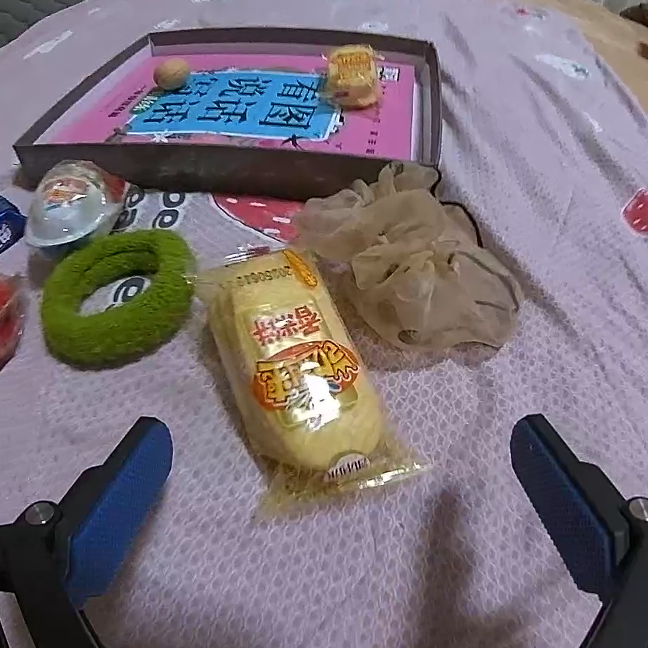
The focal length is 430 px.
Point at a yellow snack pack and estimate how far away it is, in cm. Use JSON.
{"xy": [314, 416], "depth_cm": 12.6}
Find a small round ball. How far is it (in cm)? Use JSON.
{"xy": [171, 75], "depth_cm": 31.7}
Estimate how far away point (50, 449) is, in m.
0.130
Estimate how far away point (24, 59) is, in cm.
41.7
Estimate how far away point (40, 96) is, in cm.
33.7
